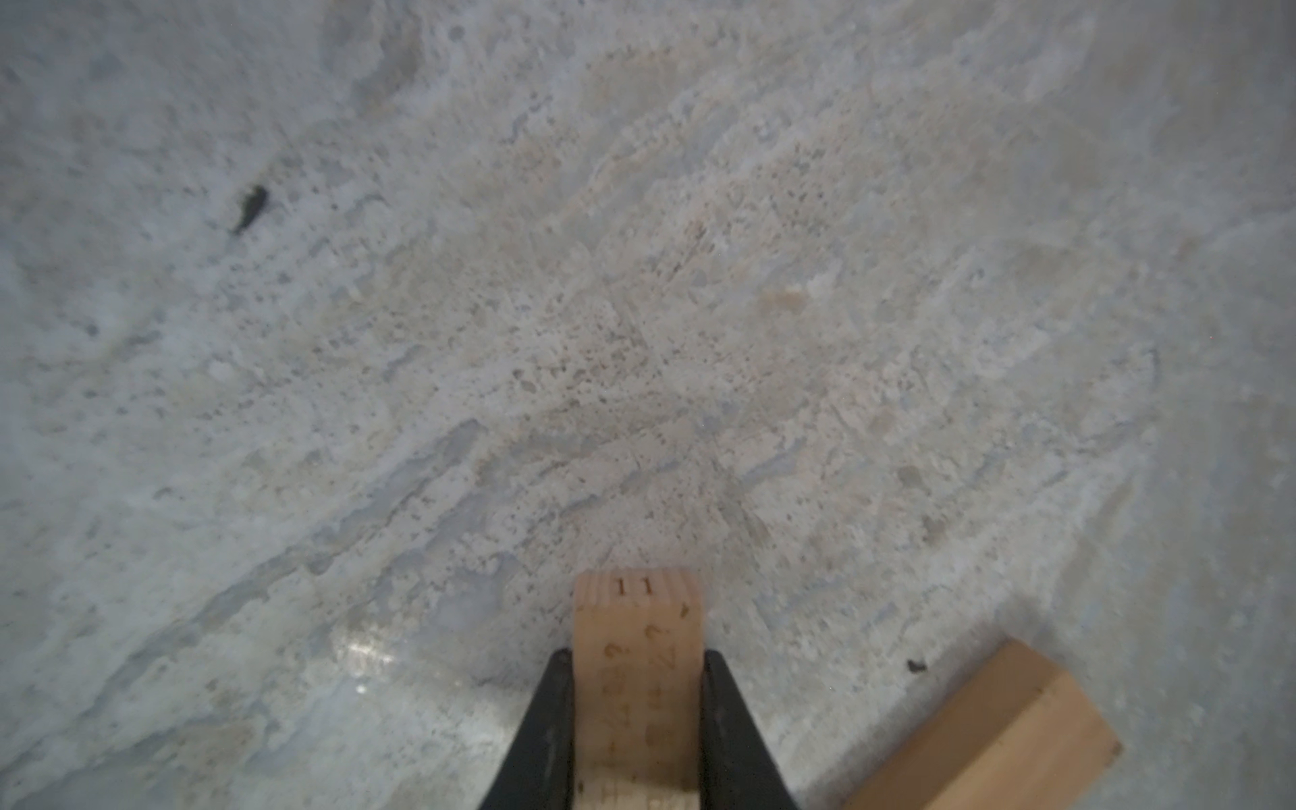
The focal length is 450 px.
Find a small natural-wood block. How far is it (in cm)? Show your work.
Pixel: (636, 636)
Edge pixels: (575, 689), (700, 689)
Apparent size = 700 - 575 = 125 px
Actual size ≈ 2.2 cm
Distance = focal length × actual size / apparent size = 450 × 2.2 / 125 = 7.9 cm
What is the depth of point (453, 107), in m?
0.085
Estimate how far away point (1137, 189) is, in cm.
10.0
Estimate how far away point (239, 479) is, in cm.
8.6
